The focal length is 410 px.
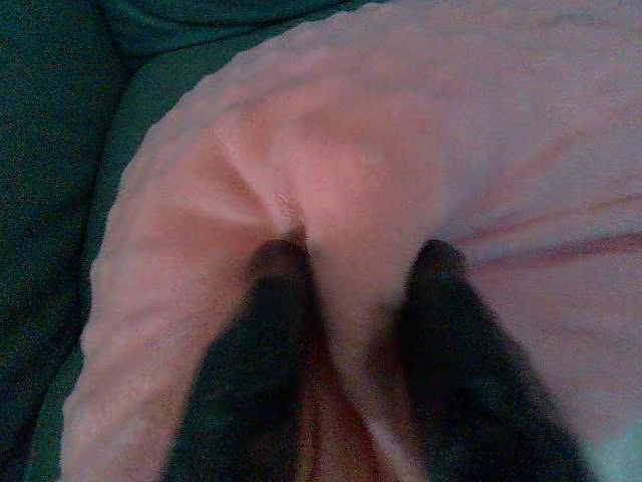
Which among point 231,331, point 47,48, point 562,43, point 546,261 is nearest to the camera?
point 231,331

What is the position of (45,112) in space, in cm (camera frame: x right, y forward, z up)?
(-17.8, 25.8, 8.1)

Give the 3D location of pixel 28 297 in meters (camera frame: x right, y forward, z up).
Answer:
(-0.149, 0.203, -0.029)

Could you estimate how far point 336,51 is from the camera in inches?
5.04

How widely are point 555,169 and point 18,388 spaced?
0.229 meters

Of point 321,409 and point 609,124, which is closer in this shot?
point 321,409

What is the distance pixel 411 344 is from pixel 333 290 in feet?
0.057

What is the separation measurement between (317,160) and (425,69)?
0.143ft

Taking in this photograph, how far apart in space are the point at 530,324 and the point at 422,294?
3.3 cm

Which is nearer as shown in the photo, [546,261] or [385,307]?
[385,307]

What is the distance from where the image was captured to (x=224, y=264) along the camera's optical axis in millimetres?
101

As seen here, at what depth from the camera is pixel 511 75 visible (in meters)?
0.108

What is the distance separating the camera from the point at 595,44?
0.385 feet

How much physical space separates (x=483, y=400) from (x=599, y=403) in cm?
3.2

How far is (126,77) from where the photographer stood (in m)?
0.359

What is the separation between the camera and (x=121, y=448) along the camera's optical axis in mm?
81

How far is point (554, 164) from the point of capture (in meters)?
0.101

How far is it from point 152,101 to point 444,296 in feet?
1.079

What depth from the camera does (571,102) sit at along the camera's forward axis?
0.345 ft

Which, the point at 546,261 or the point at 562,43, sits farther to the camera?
the point at 562,43

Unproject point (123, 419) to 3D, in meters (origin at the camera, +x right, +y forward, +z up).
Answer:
(-0.043, 0.087, -0.039)

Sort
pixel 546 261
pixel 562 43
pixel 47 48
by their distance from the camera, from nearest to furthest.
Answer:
pixel 546 261
pixel 562 43
pixel 47 48

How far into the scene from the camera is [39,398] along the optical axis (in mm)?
190
